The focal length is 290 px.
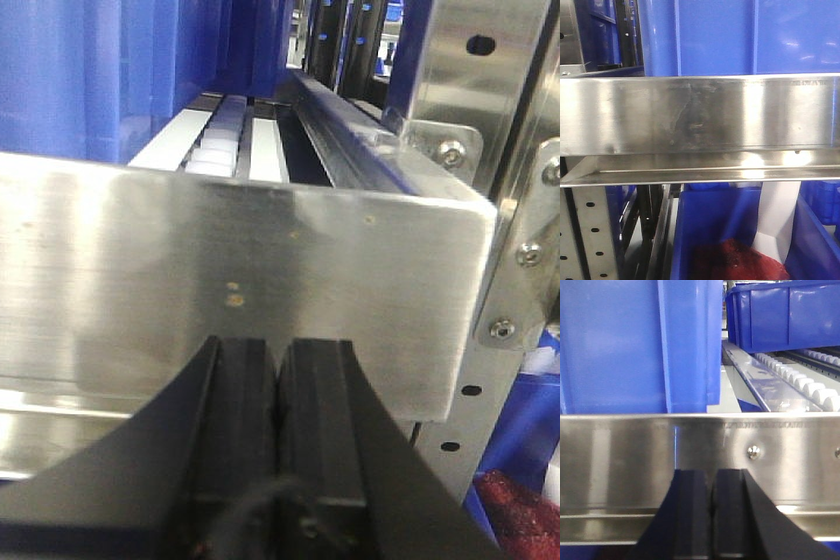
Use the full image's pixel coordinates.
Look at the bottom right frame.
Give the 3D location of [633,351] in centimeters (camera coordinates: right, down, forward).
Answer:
(-4.7, -4.9, 20.7)

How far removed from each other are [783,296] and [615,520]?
69.6 centimetres

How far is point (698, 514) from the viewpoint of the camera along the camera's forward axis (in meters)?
0.08

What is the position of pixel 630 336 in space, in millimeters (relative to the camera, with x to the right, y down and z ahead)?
(-49, -59, 202)

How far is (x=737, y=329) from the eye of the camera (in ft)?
2.61

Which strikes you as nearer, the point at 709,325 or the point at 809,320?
the point at 709,325

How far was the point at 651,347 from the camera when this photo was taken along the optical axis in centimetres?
20.5

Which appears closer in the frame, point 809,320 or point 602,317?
point 602,317

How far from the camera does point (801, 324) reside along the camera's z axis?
2.441ft

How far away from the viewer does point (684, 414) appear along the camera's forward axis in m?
0.20

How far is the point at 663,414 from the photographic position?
0.20m

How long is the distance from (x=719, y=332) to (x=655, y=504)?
5.35 inches

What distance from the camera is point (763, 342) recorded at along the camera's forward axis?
0.77 m

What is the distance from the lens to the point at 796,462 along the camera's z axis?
0.20 metres

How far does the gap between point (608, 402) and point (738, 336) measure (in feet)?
2.10

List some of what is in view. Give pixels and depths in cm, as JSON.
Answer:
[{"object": "big blue bin", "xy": [622, 343], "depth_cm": 20.4}]

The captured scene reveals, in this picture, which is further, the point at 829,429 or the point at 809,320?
the point at 809,320

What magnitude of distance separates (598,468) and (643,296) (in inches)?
4.83
